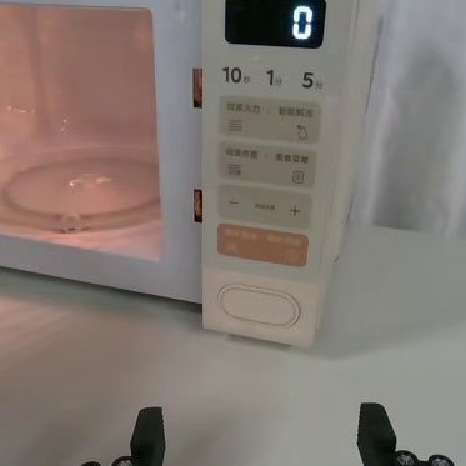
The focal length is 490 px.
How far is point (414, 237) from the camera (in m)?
0.540
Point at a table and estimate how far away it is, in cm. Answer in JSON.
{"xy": [464, 367], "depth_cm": 35.3}
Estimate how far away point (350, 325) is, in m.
0.394
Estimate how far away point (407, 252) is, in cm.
50.6
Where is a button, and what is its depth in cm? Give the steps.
Position in the image: (260, 307)
Edge pixels: (217, 298), (299, 311)
Apparent span = sqrt((299 - 217)**2 + (311 - 298)**2) = 83 px
Physical span ~ 5.7 cm
Depth = focal length * physical span / apparent span = 490 * 5.7 / 83 = 33.7 cm
